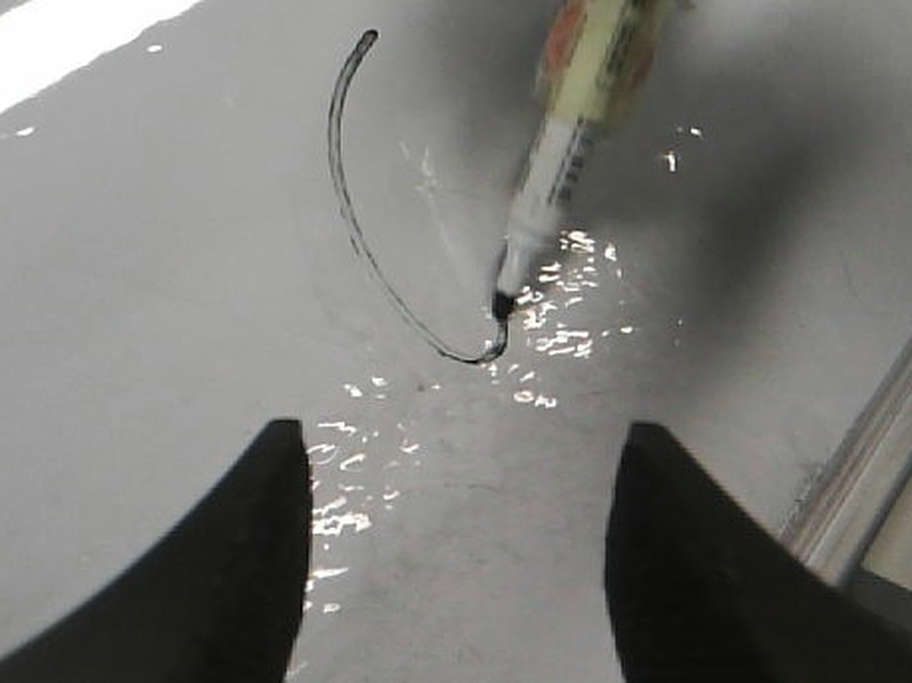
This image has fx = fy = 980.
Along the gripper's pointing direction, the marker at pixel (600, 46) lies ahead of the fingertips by 5 inches.
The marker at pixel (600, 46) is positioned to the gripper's right.
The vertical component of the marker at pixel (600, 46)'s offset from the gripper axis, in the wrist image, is 1 inch up.
